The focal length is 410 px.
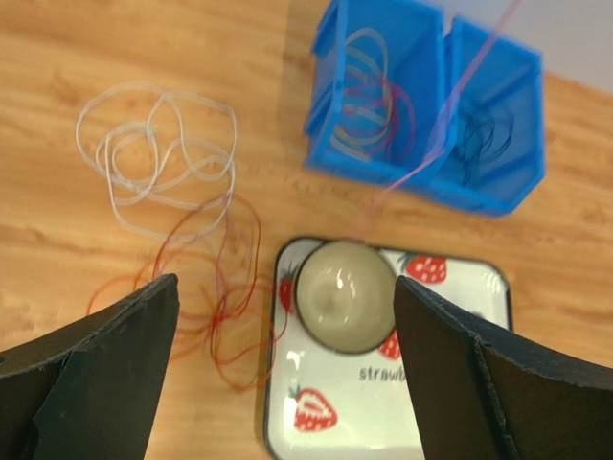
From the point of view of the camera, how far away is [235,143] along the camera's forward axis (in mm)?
534

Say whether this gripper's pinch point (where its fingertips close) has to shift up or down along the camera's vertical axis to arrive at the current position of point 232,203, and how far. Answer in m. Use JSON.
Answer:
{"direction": "up", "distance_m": 0.052}

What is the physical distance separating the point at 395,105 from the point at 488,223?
23.2 cm

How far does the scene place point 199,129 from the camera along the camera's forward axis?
0.524m

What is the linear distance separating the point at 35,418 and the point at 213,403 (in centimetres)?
42.0

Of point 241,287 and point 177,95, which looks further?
point 177,95

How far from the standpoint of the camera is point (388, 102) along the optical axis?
63.6cm

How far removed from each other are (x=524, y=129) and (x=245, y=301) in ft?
1.514

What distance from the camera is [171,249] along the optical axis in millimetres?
474

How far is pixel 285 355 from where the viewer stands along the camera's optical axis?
484 mm

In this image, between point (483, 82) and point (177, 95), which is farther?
point (483, 82)

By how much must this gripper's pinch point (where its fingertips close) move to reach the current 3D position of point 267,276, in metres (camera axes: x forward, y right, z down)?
(0.356, -0.041, 0.037)

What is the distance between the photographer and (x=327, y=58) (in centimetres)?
57.3

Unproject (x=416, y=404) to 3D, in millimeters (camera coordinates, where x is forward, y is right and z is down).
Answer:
(123, 32, 52)

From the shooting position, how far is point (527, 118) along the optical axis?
0.603 meters

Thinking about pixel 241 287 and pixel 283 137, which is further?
pixel 283 137

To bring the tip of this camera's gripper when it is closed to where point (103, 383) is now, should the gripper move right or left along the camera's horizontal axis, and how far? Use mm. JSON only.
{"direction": "left", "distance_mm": 36}

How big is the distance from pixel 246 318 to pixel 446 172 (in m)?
0.377

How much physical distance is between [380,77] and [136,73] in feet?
1.167

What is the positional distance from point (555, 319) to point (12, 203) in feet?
2.453

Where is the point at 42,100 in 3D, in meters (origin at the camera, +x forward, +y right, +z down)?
(0.466, -0.308, -0.151)

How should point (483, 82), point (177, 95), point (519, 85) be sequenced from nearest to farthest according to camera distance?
point (177, 95) < point (519, 85) < point (483, 82)

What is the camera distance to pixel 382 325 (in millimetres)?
476

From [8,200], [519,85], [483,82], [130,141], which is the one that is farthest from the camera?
[483,82]

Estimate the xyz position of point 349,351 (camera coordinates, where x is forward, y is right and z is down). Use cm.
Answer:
(44.6, 4.5, 13.1)

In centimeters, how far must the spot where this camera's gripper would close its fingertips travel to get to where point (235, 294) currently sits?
35.0

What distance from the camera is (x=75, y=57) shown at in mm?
492
